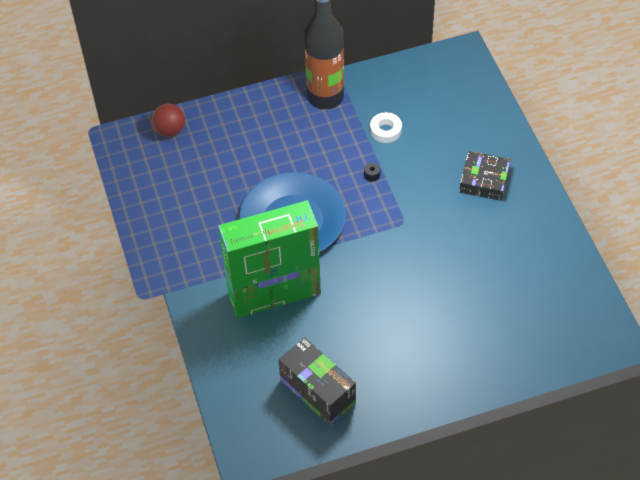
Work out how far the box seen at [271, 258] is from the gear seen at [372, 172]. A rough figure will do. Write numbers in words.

Thirty-seven centimetres

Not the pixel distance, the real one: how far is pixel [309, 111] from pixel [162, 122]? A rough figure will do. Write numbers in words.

Thirty centimetres

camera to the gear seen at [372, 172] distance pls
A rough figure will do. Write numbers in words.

Two hundred fifty-eight centimetres

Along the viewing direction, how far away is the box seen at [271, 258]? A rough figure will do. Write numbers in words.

Two hundred thirty-one centimetres

